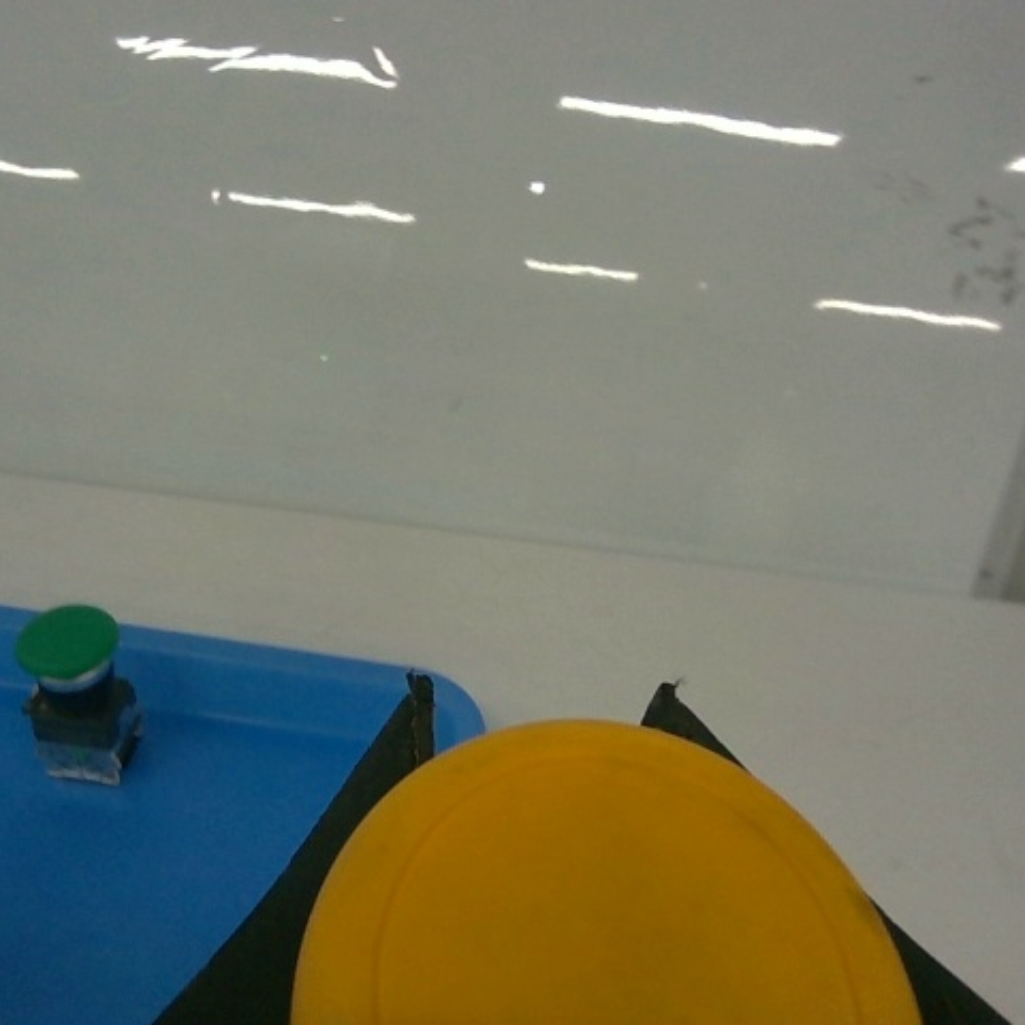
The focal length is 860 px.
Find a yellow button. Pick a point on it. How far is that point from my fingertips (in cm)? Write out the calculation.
Where the fingertips would meet: pixel (530, 732), depth: about 10.1 cm
Yellow button: pixel (598, 889), depth: about 6.5 cm
Forward = object depth - fingertip depth = 6.5 - 10.1 = -3.6 cm
Right of the fingertips: about 0.2 cm
Down from the fingertips: about 0.4 cm
Straight-line distance = sqrt(forward^2 + right^2 + down^2) = sqrt((-3.6)^2 + 0.2^2 + 0.4^2) = 3.6 cm
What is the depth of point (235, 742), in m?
0.389
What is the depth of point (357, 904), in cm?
6.5
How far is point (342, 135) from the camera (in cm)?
48.1
